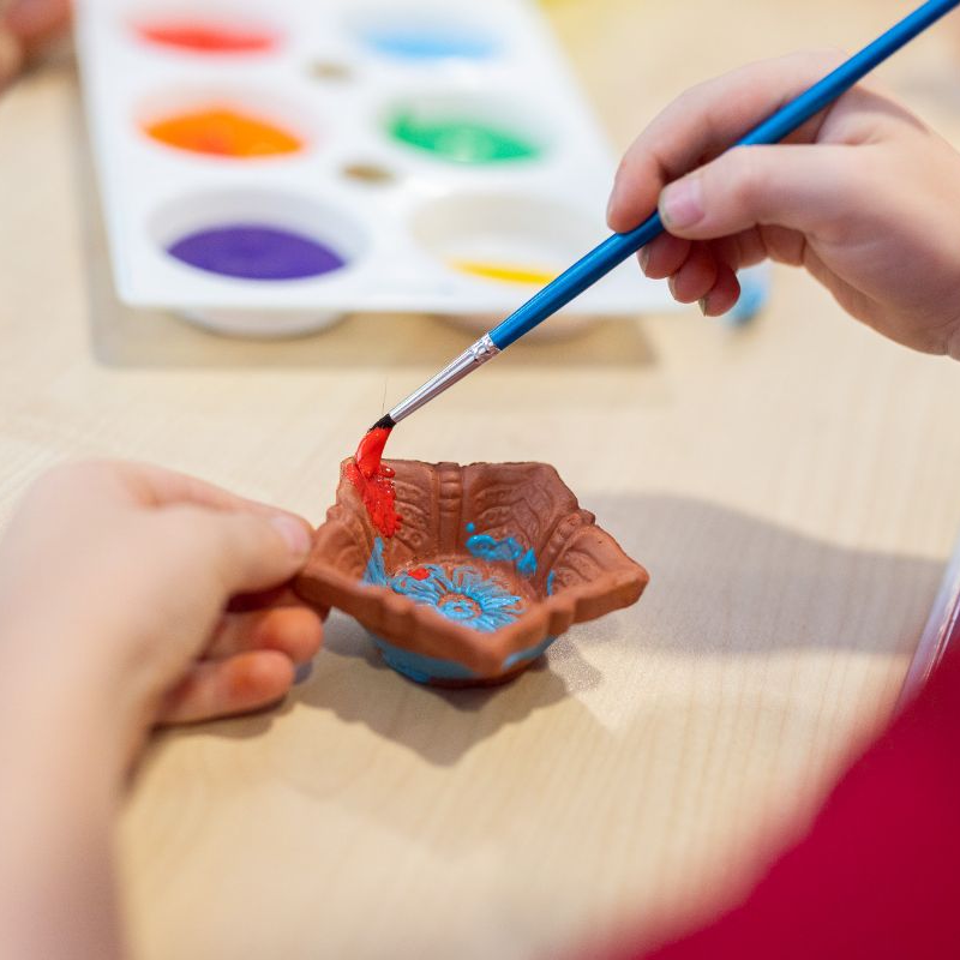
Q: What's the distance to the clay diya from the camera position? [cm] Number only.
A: 40.4
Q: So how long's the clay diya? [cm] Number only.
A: 7.0
